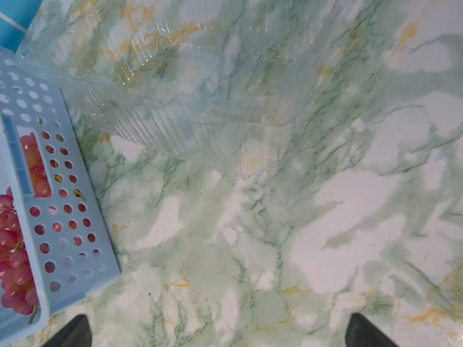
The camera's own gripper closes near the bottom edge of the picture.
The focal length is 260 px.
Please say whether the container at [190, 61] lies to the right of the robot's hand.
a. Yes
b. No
b. No
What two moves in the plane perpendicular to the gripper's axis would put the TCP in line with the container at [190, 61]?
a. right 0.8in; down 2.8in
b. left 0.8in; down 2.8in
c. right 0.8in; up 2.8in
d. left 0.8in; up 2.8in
d. left 0.8in; up 2.8in
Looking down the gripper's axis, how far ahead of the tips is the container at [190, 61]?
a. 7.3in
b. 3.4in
a. 7.3in
